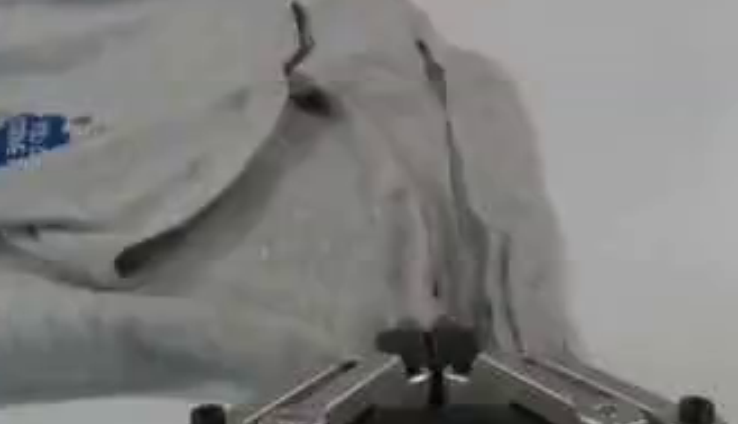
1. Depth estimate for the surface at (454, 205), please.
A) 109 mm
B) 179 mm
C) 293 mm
C
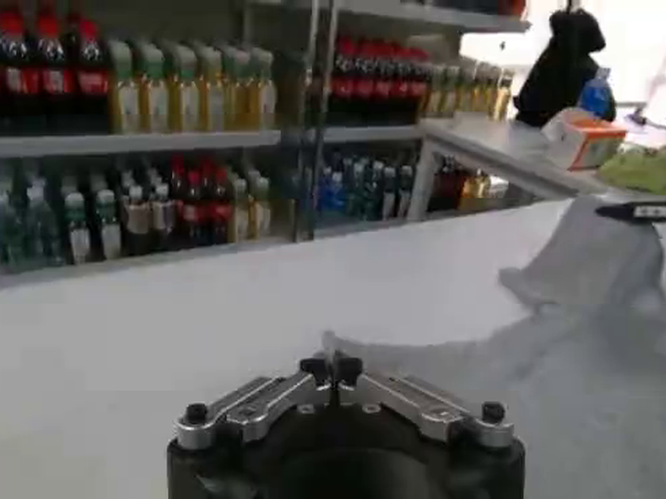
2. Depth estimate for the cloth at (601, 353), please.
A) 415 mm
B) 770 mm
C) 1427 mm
A
